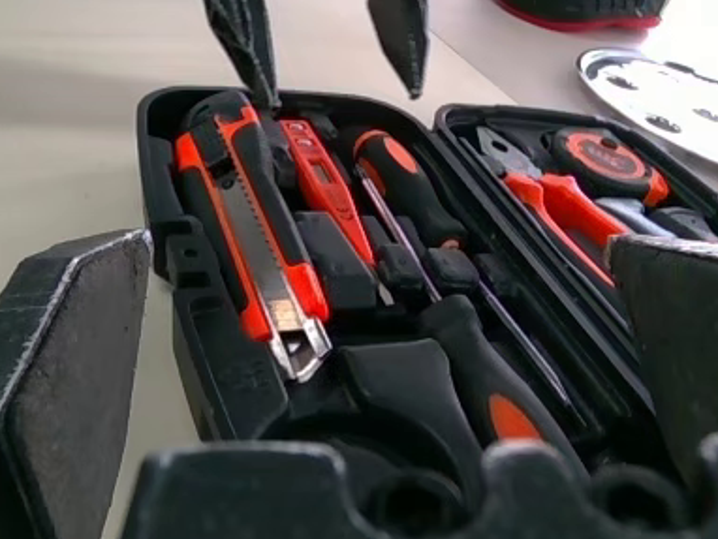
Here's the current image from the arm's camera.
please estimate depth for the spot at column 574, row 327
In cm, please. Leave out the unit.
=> 26.9
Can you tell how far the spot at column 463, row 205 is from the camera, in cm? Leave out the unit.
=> 32.7
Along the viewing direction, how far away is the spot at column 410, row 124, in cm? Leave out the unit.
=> 36.6
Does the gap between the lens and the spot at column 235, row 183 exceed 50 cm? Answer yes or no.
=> No
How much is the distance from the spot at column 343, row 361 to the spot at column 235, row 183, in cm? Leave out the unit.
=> 8.9
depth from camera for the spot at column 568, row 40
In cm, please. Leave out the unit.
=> 65.3
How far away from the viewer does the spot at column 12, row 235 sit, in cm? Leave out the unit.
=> 26.4
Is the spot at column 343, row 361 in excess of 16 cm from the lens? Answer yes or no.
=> Yes
